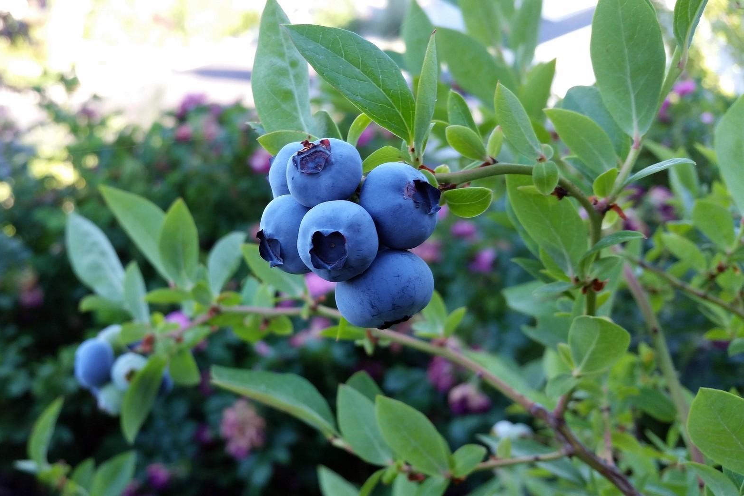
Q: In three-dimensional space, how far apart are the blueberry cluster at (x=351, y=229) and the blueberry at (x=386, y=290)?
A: 1.2 cm.
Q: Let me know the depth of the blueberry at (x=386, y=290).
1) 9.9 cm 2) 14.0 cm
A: 2
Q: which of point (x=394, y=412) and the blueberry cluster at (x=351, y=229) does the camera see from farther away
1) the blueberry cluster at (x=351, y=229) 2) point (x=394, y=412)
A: 2
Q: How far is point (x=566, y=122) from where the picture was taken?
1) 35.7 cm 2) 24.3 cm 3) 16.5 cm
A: 3
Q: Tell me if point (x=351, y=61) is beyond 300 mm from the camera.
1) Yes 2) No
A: 2
